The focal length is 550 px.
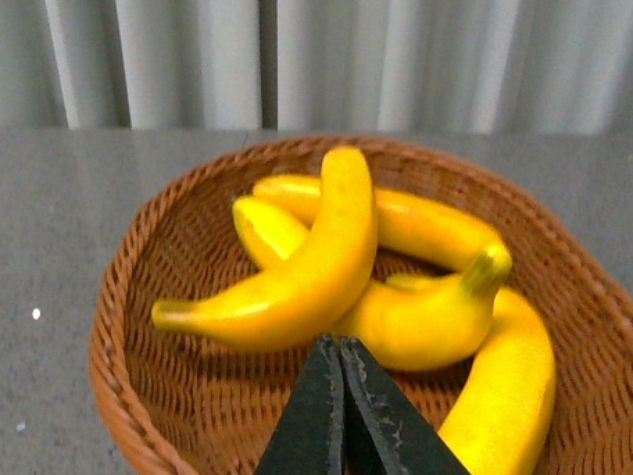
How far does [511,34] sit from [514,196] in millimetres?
306

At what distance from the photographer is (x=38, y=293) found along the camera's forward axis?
1.187ft

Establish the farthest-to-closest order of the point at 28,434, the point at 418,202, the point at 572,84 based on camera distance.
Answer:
the point at 572,84 > the point at 418,202 > the point at 28,434

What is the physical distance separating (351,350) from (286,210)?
30.6cm

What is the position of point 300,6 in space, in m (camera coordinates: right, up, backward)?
(-0.017, 0.241, -0.570)

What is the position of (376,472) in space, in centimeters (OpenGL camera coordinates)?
(0.8, -3.0, -7.2)

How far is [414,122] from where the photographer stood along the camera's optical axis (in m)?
0.671

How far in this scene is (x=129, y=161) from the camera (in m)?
0.550

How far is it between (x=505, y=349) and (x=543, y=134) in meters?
0.461

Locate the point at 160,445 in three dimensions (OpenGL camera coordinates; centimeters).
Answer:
(-5.6, -7.4, -19.4)

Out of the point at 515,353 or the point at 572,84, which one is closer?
the point at 515,353

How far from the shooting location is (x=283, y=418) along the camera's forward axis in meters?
0.076

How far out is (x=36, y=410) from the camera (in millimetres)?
284

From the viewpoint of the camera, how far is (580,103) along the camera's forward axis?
2.191 ft

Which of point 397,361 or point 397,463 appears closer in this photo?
point 397,463

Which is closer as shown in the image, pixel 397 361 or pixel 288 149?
pixel 397 361

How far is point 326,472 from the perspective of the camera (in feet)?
0.214

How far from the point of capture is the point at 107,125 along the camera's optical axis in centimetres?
64.6

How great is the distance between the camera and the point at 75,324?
1.112ft

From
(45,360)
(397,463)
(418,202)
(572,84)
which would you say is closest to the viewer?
(397,463)

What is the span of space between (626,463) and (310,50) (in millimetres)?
498

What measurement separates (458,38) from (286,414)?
2.054 ft

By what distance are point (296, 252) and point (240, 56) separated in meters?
0.370
